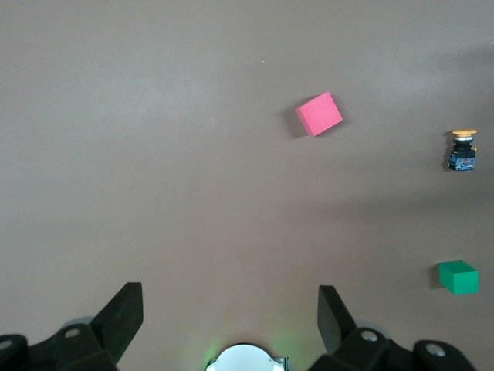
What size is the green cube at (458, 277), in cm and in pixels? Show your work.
Real size ≈ 7.1 cm
Edge pixels: (458, 260), (458, 294)
Size in pixels = 294 − 260 = 34 px
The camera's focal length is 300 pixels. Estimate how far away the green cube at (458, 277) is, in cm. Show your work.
Depth = focal length × real size ÷ size in pixels = 300 × 7.1 ÷ 34 = 62.6 cm
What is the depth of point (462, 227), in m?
0.638
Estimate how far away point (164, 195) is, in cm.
64.4
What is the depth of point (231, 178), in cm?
63.2
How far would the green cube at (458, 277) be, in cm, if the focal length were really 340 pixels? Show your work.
Depth = focal length × real size ÷ size in pixels = 340 × 7.1 ÷ 34 = 71.0 cm
